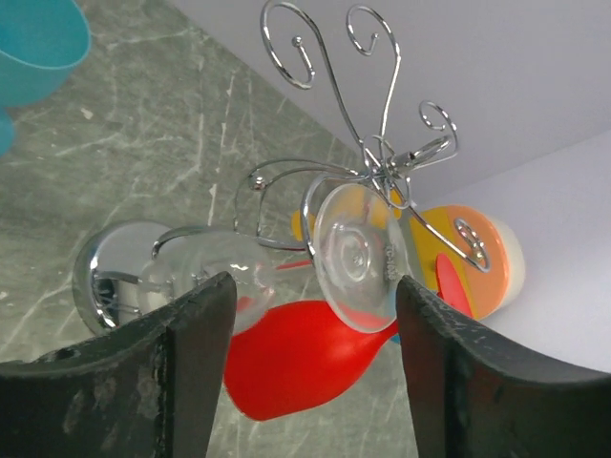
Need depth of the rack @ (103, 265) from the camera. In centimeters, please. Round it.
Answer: approx. 42 centimeters
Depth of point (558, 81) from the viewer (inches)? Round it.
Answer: approx. 30 inches
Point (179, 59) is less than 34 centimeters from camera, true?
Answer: no
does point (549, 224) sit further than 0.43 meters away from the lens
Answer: yes
